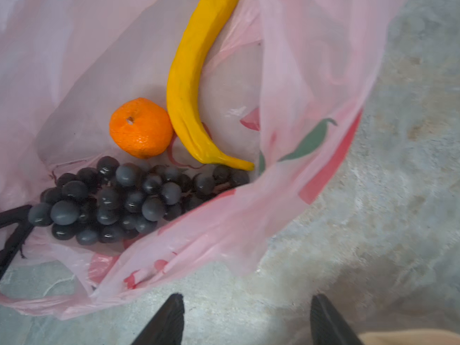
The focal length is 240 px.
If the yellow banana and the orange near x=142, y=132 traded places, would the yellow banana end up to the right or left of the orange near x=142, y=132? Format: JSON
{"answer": "left"}
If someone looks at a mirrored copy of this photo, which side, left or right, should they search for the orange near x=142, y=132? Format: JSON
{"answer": "right"}
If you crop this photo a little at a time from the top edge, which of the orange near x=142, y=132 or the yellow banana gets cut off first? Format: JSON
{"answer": "the yellow banana"}
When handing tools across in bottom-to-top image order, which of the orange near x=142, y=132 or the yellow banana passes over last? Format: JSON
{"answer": "the yellow banana"}
